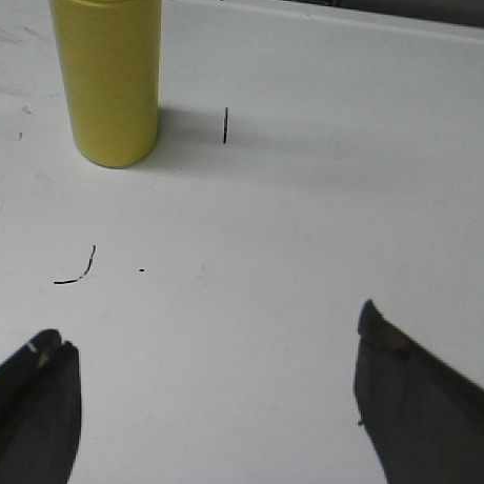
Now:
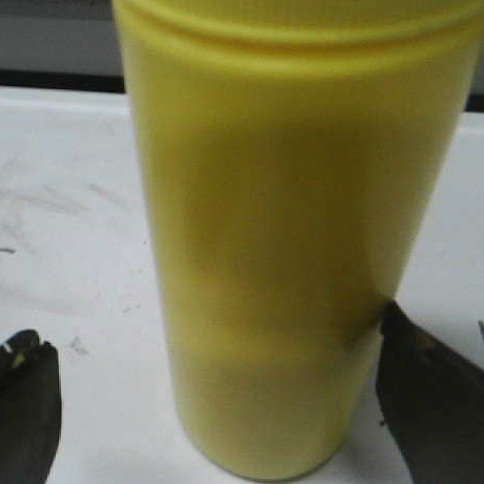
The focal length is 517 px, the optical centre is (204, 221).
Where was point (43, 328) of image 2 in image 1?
[6, 102]
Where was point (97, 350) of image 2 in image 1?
[36, 113]
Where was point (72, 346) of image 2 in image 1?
[23, 110]
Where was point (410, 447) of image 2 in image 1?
on the gripper
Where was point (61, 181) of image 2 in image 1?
[5, 23]
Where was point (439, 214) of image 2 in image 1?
[223, 55]
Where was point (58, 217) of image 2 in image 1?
[6, 45]
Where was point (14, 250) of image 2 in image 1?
out of view
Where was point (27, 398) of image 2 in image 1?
on the gripper
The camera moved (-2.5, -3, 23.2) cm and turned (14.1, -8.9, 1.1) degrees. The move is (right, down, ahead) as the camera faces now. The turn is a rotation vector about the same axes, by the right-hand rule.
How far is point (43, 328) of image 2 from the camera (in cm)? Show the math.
In image 1: (6, 102)
Lens distortion: small
Corrected for the turn = (6, 102) rotated by (-14.1, 8.9, -1.1) degrees = (97, 237)
Parallax in y = 237 - 328 = -91 px
Pixels from centre = 237 - 221 = 16 px
Depth = (focal length * move down - pixels from centre * move ahead) / parallax = (517 * (-3) - 16 * 23.2) / (-91) = (-1551 - 371.2) / (-91) = -1922.2 / (-91) = 21.1 cm
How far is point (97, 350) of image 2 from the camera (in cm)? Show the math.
In image 1: (36, 113)
Lens distortion: small
Corrected for the turn = (36, 113) rotated by (-14.1, 8.9, -1.1) degrees = (123, 246)
Parallax in y = 246 - 350 = -104 px
Pixels from centre = 246 - 221 = 25 px
Depth = (focal length * move down - pixels from centre * move ahead) / parallax = (517 * (-3) - 25 * 23.2) / (-104) = (-1551 - 580) / (-104) = -2131 / (-104) = 20.5 cm
